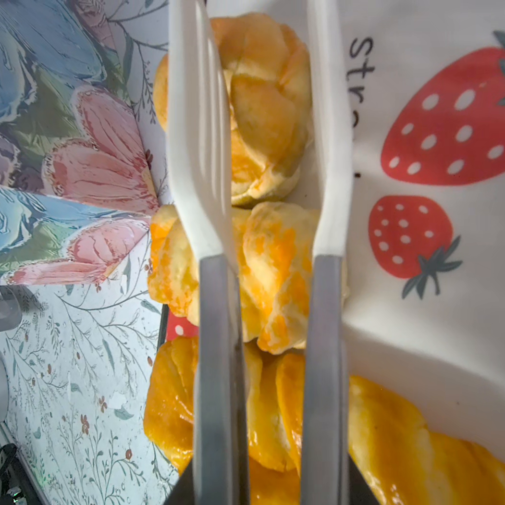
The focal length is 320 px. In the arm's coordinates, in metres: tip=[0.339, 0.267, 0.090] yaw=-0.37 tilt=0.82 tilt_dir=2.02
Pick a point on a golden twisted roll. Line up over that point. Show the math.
Golden twisted roll: pixel (261, 51)
Going straight down, the gripper lands at: (361, 403)
Gap right in the image: about -0.021 m
Gap up in the image: about 0.141 m
Image right, in the arm's axes = (cos(yaw), sin(yaw)) = (cos(-0.37), sin(-0.37)) = (0.932, -0.362)
Image up, in the arm's axes = (-sin(yaw), cos(yaw)) = (0.362, 0.932)
Move = gap right * image right + gap up * image up = -0.021 * (0.932, -0.362) + 0.141 * (0.362, 0.932) = (0.031, 0.139) m
Target = tip + move = (0.339, 0.267) + (0.031, 0.139) = (0.370, 0.406) m
Distance to move = sqrt(0.031^2 + 0.139^2) = 0.142 m
Lined up already (within 0.02 m)? 0.142 >= 0.02, so no
